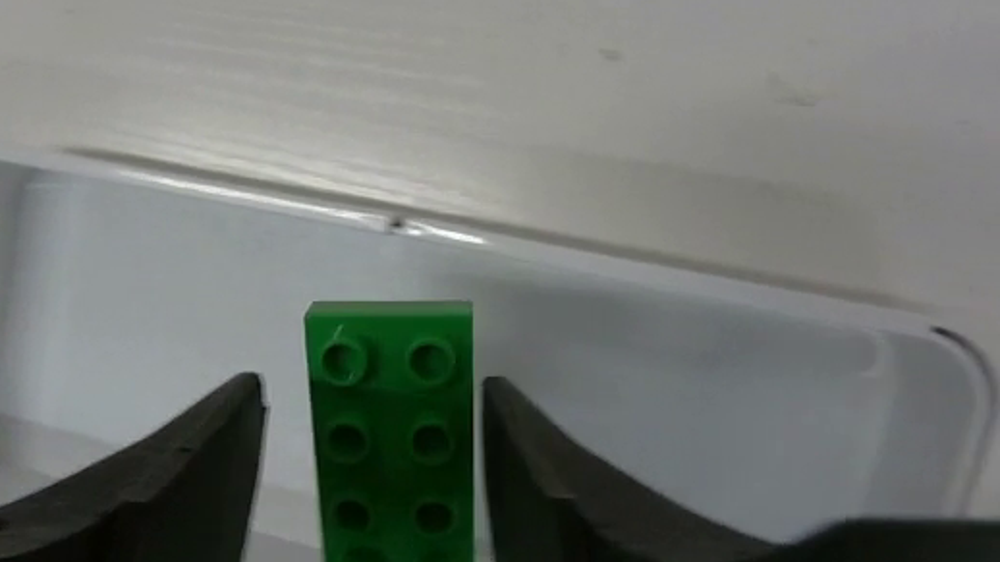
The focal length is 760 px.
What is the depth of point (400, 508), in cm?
14.7
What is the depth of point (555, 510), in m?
0.082
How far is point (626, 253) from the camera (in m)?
0.208
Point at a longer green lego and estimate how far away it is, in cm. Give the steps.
Location: (388, 360)
Edge pixels: (314, 453), (471, 452)
Size in the image = √((471 - 314)² + (453 - 452)²) = 157 px
Real size ≈ 3.0 cm
Depth = focal length × real size / size in the image = 760 × 3.0 / 157 = 14.5 cm
